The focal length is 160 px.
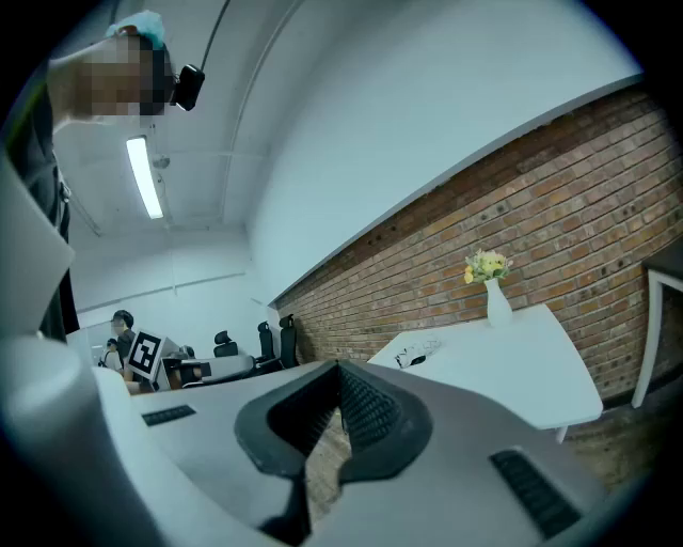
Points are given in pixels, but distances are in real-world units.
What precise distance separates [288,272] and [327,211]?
2.824 ft

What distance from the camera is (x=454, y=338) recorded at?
23.79 inches

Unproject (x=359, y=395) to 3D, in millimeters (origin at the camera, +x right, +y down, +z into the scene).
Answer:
(10, 71, 84)

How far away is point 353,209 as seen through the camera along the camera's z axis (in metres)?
0.905

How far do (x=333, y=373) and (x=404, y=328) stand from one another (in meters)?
0.967

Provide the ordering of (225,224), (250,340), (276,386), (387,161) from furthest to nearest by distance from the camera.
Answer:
(225,224) → (250,340) → (387,161) → (276,386)

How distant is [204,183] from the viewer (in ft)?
5.231

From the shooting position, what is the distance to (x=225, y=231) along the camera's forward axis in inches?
98.48

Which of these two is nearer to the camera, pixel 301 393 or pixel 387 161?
pixel 301 393

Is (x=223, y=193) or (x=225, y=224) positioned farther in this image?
(x=225, y=224)

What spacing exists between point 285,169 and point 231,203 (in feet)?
4.554

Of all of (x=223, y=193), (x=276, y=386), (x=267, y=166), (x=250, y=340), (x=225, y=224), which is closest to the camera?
(x=276, y=386)

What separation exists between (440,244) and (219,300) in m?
2.839

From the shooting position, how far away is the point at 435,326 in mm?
798

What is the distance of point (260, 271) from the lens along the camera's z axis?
240.4 cm

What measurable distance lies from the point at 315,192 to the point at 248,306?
214.3 cm

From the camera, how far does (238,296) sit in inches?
92.30

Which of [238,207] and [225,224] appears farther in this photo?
[225,224]

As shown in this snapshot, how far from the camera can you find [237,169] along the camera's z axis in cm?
159.9

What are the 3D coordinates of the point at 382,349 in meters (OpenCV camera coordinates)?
(0.218, 0.399, 0.821)

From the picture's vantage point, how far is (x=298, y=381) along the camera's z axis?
82 millimetres

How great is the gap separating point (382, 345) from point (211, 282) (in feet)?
8.567

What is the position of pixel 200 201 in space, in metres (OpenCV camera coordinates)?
(-2.132, -1.124, 1.827)
